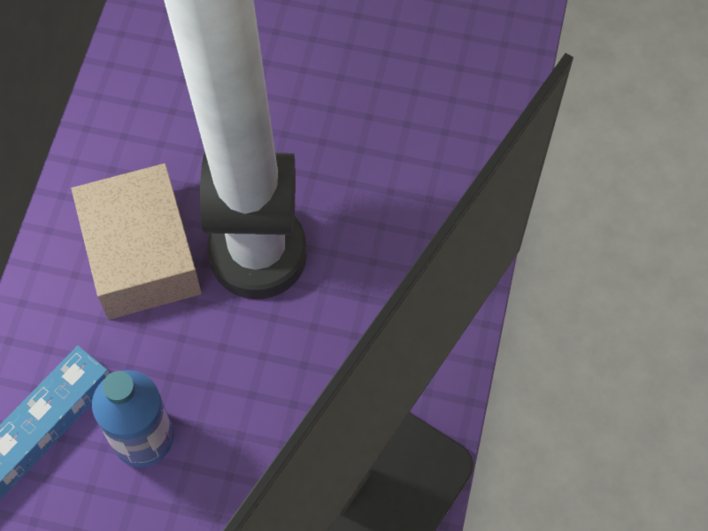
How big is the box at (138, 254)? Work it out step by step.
Real size ~ 15.5 cm
Endpoints: (117, 175), (152, 307)
Size in pixels = sqrt((152 - 117)**2 + (307 - 175)**2) = 137 px
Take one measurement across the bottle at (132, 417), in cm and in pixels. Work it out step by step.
Real size ~ 6.6 cm
Endpoints: (103, 432), (163, 403)
Size in pixels = sqrt((163 - 103)**2 + (432 - 403)**2) = 67 px
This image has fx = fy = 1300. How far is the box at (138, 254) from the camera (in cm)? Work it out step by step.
Distance from the camera = focal length * real size / size in pixels = 1300 * 15.5 / 137 = 147.1 cm
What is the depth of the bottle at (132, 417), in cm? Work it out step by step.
Distance from the camera = focal length * real size / size in pixels = 1300 * 6.6 / 67 = 128.1 cm
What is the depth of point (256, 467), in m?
1.417
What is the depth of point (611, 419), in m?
2.308
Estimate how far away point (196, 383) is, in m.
1.457
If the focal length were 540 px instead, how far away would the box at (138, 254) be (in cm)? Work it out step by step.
Distance from the camera = focal length * real size / size in pixels = 540 * 15.5 / 137 = 61.1 cm
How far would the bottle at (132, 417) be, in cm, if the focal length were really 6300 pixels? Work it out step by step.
Distance from the camera = focal length * real size / size in pixels = 6300 * 6.6 / 67 = 620.6 cm
